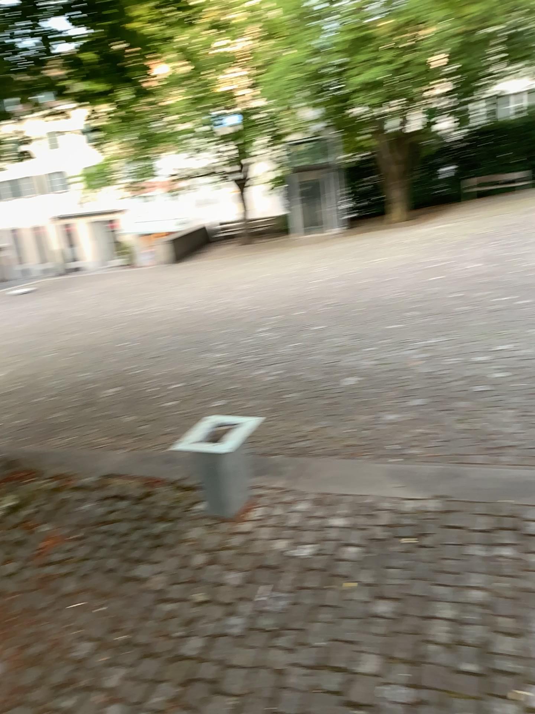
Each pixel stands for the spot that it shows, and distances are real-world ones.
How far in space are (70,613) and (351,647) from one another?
3.70 ft

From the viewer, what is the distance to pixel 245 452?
288cm

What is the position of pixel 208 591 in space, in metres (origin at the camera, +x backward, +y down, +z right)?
(-2.36, 0.94, -0.24)

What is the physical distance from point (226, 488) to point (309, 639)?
36.4 inches

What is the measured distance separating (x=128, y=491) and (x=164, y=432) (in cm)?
165

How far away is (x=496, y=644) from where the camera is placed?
6.27 feet

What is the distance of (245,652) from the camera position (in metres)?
2.03

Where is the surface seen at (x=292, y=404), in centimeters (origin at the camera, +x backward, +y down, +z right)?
(-481, 40, 19)

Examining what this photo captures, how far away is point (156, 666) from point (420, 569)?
3.43 feet

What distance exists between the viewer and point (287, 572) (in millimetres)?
2416

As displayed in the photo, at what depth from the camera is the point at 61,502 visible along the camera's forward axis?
10.2 feet

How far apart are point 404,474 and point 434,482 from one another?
20 cm

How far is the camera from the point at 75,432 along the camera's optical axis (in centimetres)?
480

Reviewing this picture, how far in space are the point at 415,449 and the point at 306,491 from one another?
90 cm

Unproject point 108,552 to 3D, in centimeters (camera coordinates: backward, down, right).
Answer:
(-269, 89, -73)

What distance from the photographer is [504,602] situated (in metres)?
2.08

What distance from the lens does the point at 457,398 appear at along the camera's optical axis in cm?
430

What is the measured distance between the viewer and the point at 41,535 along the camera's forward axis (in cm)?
286
